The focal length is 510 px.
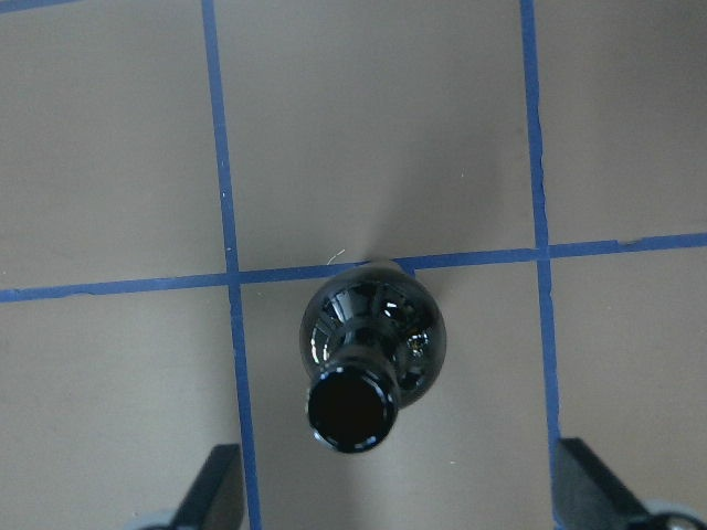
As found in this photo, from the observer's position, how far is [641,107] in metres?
0.37

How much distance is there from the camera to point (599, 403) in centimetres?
38.7

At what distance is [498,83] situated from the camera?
1.258ft

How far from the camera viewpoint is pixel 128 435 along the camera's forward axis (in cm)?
43.1

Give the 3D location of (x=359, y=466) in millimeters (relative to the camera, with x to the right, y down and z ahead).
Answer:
(-1, 165, 410)

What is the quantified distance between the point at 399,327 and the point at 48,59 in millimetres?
391

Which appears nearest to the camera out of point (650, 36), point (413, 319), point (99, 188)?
point (413, 319)

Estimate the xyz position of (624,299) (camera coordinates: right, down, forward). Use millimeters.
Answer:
(198, 29, 381)

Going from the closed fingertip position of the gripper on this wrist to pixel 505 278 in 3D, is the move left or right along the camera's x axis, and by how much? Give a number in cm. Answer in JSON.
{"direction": "right", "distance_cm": 10.0}

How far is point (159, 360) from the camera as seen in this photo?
42.4 cm

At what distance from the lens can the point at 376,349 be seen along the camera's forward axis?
18.2cm

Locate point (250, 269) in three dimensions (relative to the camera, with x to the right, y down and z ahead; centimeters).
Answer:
(-8.9, 0.7, 41.2)

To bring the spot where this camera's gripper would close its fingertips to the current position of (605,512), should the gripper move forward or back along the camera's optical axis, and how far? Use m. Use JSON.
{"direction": "back", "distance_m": 0.045}

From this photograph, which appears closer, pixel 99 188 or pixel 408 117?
pixel 408 117

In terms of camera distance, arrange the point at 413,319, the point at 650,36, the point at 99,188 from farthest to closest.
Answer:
the point at 99,188
the point at 650,36
the point at 413,319

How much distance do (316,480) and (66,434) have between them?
8.66 inches

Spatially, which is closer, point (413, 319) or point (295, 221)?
point (413, 319)

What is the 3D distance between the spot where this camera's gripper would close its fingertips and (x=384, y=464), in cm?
26.8

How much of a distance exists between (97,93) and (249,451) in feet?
1.05

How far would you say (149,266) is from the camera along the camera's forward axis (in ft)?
1.38

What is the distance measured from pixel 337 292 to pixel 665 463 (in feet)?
1.02

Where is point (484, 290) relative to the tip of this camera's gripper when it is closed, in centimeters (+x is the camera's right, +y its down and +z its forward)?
(8.5, -3.8, 23.3)

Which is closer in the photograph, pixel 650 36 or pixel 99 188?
pixel 650 36

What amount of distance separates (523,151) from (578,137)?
41mm

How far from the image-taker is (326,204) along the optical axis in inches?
15.84

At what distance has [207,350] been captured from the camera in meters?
0.42

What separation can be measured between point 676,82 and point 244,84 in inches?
12.76
